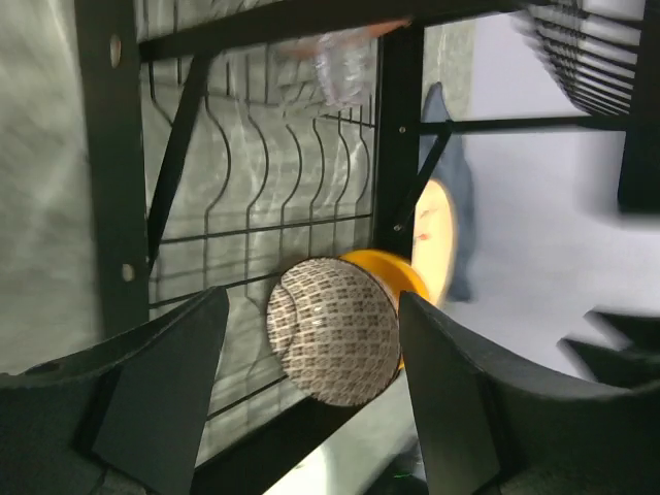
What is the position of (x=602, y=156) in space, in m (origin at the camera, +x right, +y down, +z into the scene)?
(0.427, -0.146, 0.622)

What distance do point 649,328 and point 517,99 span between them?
416 millimetres

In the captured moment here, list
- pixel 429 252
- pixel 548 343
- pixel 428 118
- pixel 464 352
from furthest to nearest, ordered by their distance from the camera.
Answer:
pixel 548 343, pixel 429 252, pixel 428 118, pixel 464 352

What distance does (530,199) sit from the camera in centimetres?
69.5

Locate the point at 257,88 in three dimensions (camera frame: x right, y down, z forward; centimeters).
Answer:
(-5.5, -12.4, 30.9)

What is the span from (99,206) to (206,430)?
0.627 ft

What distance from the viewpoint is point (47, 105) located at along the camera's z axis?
202 mm

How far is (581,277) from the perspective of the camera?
2.199 feet

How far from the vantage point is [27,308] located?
20.6cm

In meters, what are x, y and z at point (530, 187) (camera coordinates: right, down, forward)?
(0.348, -0.108, 0.691)

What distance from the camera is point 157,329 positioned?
100 millimetres

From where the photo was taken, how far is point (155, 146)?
0.250 metres

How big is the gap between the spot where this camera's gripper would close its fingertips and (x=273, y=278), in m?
0.203

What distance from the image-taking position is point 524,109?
0.675 metres

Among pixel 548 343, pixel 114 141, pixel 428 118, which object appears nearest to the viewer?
pixel 114 141

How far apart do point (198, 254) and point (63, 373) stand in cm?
22.0

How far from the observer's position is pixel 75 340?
0.226 meters

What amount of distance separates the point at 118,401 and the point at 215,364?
6.1 cm

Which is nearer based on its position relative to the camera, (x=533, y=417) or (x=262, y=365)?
(x=533, y=417)

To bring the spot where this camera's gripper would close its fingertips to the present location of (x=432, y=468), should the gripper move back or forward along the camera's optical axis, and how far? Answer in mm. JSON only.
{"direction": "back", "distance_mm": 49}

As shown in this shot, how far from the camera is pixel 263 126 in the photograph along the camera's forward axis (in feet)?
1.044

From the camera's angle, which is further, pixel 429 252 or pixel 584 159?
pixel 584 159

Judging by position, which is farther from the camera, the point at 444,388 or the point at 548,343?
the point at 548,343

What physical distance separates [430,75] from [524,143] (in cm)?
24.9

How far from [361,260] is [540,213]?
18.32 inches

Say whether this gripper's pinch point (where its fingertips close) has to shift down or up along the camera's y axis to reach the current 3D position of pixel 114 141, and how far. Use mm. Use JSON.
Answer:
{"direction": "up", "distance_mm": 69}

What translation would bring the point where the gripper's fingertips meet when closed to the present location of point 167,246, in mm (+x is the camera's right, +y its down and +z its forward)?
(-100, -20, 116)
